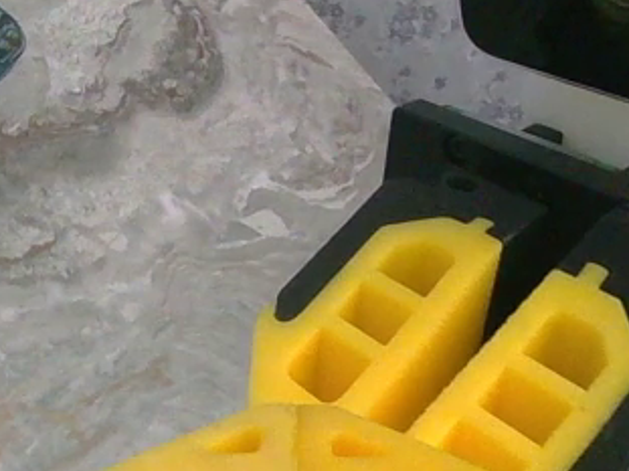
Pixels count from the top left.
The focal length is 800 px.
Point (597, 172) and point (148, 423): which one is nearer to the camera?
Point (597, 172)
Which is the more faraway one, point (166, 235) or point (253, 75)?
Point (253, 75)
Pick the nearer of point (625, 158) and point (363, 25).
Point (625, 158)
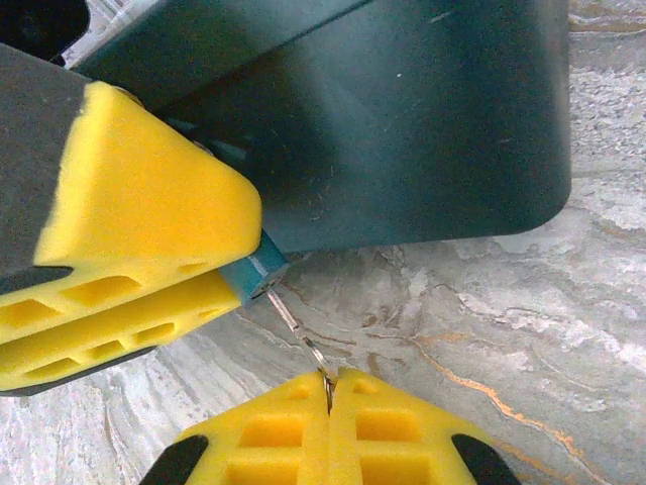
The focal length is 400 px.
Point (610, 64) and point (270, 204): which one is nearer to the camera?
Point (270, 204)
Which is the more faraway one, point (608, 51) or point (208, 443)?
Point (608, 51)
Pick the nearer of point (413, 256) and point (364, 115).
Point (364, 115)
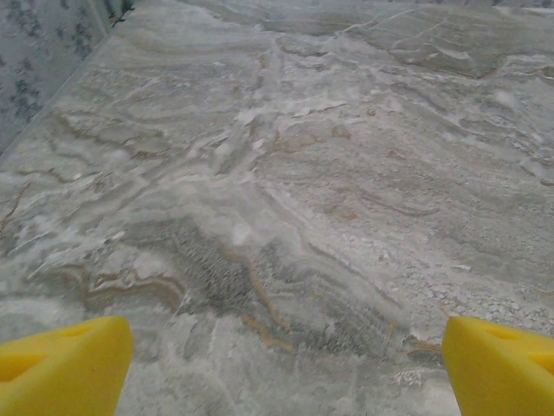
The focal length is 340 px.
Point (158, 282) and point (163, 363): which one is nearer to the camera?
Point (163, 363)
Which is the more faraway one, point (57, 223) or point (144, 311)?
Point (57, 223)
